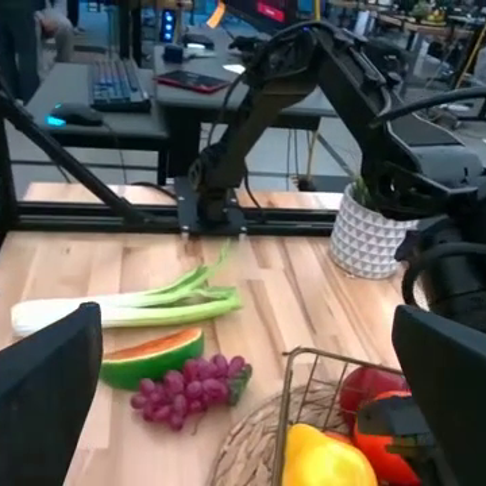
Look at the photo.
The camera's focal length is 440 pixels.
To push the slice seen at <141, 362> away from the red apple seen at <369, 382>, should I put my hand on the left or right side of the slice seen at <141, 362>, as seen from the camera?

Right

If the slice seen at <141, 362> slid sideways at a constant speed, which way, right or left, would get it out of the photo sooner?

Left

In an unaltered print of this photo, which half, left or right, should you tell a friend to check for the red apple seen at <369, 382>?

Right

